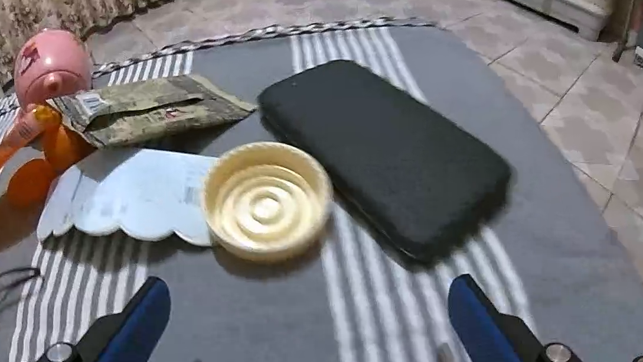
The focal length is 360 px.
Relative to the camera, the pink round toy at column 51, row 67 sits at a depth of 0.23 m.
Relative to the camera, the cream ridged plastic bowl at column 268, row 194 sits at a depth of 0.18 m.
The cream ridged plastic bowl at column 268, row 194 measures 0.06 m across.
